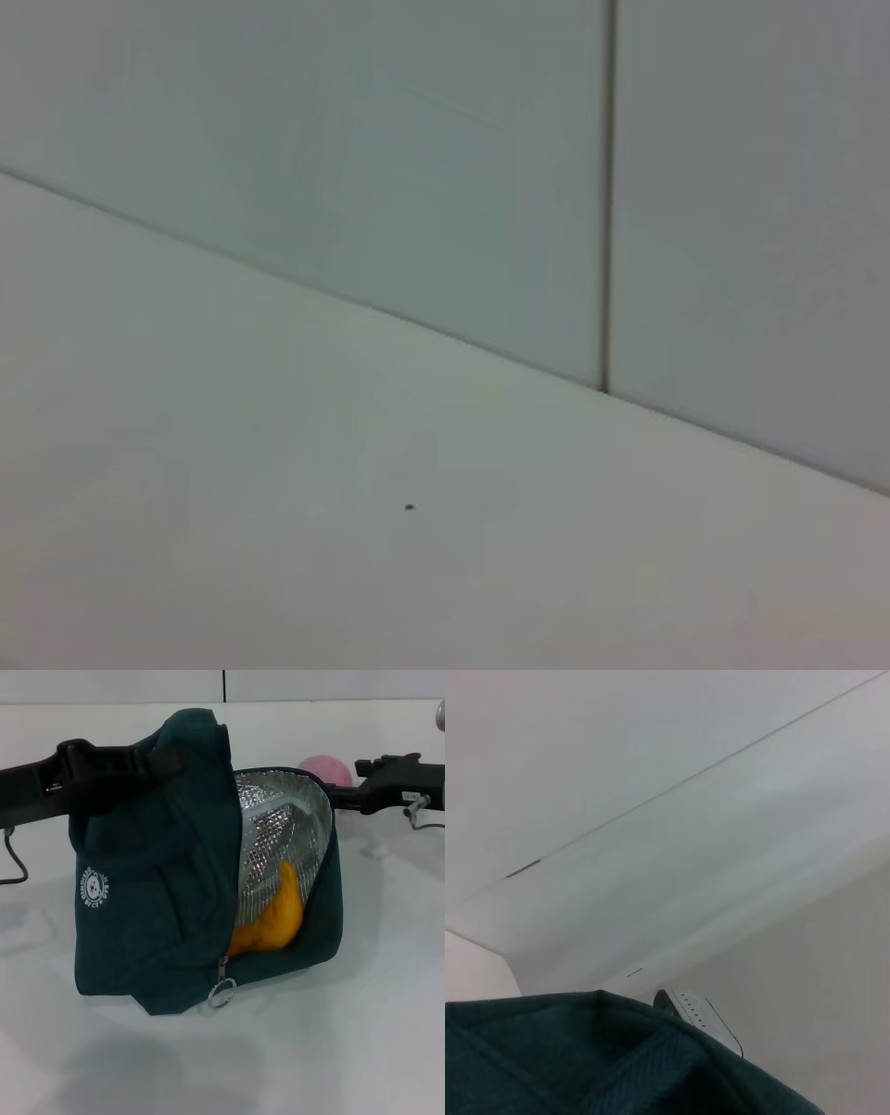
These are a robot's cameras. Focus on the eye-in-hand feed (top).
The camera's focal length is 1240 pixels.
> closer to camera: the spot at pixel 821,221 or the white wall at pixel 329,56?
the spot at pixel 821,221
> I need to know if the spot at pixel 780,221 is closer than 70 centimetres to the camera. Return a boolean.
true
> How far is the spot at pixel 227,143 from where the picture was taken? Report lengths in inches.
17.2 inches
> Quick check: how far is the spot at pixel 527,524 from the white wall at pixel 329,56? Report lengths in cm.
15.5 centimetres
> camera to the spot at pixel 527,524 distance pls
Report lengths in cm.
34.5 centimetres
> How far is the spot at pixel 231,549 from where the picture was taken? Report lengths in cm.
33.9 centimetres
